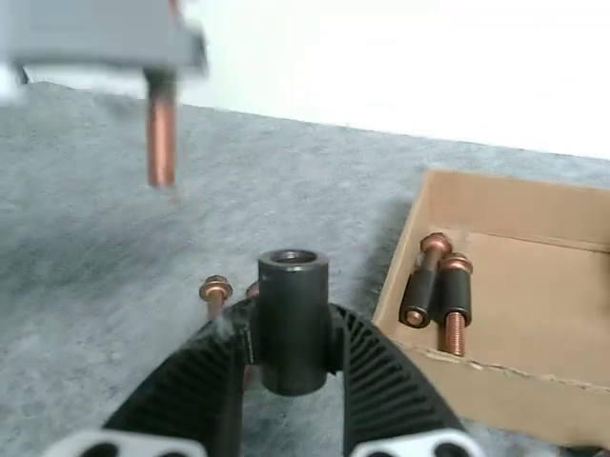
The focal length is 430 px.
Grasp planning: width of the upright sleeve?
21 mm
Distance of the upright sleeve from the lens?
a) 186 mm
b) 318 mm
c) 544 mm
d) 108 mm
d
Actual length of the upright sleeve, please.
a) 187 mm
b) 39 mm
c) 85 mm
b
